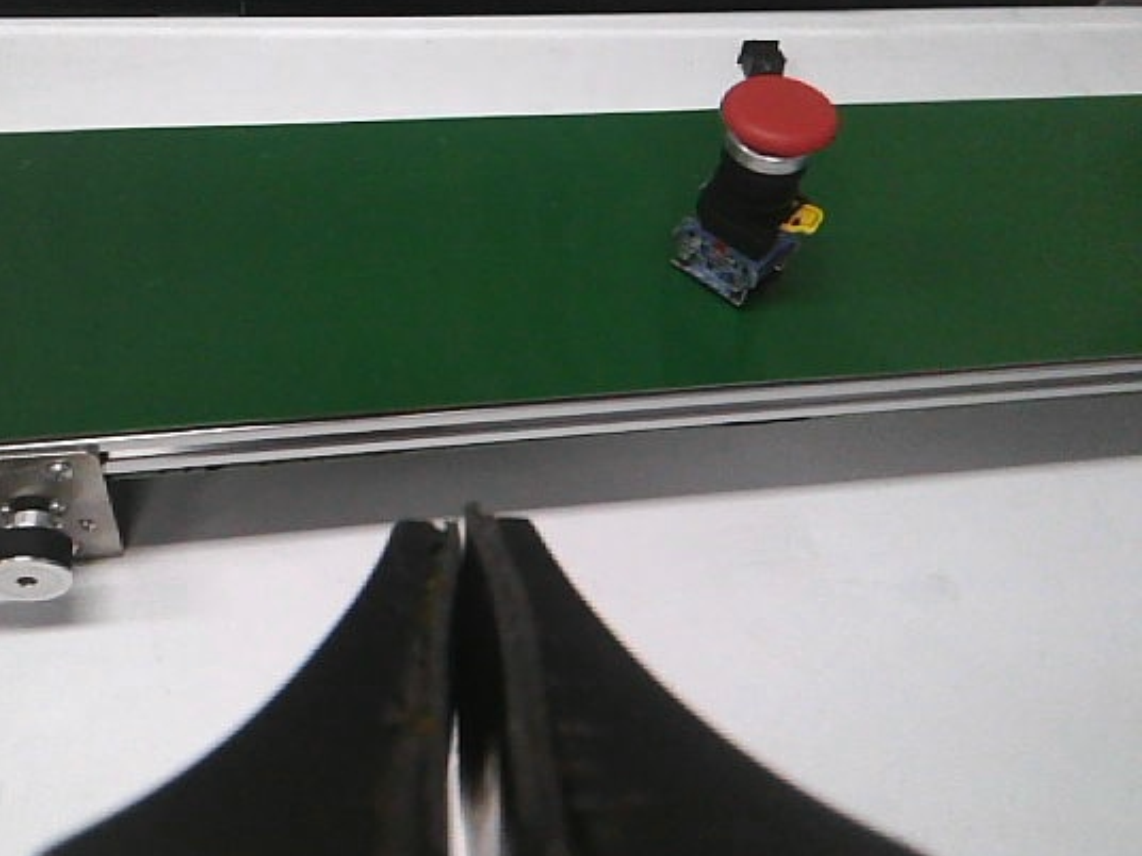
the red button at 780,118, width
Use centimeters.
The red button at 780,118: about 3.5cm.
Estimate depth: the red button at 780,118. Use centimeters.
The red button at 780,118 sits about 33.5cm away.
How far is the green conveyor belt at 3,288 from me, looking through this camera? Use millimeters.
It's roughly 363mm from the lens.
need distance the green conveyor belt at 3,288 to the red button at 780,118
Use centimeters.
Estimated: 26.7cm.
